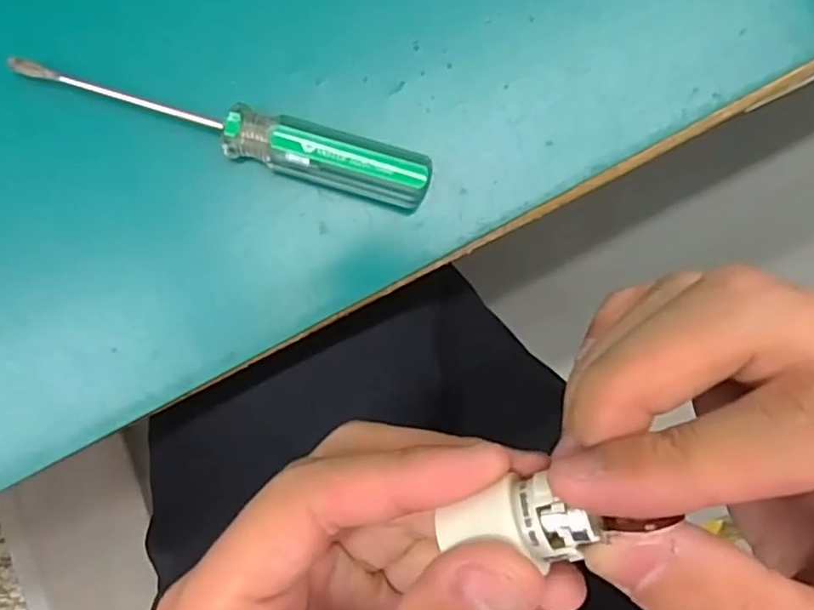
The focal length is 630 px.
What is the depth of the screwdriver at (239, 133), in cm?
17.2
